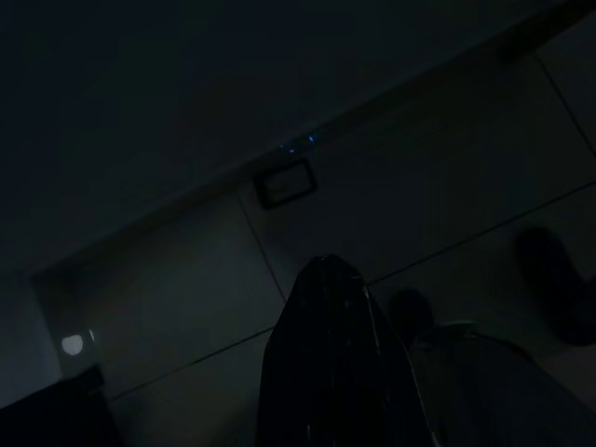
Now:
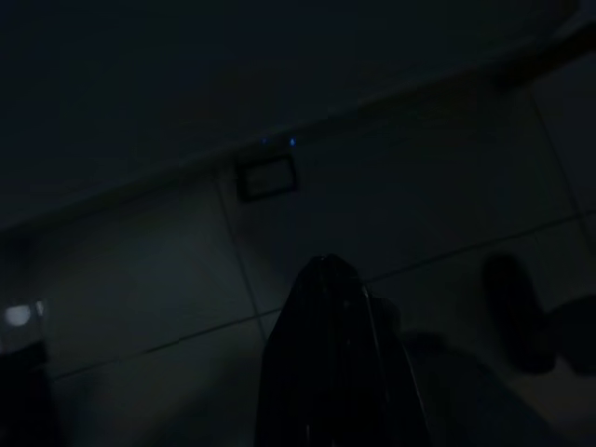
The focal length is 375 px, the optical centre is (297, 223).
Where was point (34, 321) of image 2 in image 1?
[88, 348]
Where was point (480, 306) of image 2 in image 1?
[515, 283]
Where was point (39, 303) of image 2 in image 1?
[90, 330]
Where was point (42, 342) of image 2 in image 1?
[97, 366]
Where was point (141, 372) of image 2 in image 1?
[190, 385]
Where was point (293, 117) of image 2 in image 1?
[302, 122]
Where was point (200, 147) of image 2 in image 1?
[218, 164]
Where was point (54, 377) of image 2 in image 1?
[112, 398]
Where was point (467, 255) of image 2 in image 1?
[495, 233]
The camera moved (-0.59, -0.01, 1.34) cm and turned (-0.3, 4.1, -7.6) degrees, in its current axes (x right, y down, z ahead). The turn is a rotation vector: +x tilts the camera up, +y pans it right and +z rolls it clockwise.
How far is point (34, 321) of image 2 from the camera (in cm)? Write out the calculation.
In image 1: (88, 348)
Lens distortion: small
Without the rotation = (88, 348) rotated by (0.3, -4.1, 7.6) degrees = (36, 320)
Shift in x = 36 - 34 = 2 px, too small to triangulate
Estimated depth ≈ 64.4 cm
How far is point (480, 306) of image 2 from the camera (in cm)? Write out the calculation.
In image 1: (515, 283)
Lens distortion: small
Without the rotation = (515, 283) rotated by (0.3, -4.1, 7.6) degrees = (471, 304)
Shift in x = 471 - 480 = -9 px, too small to triangulate
Estimated depth ≈ 62.0 cm
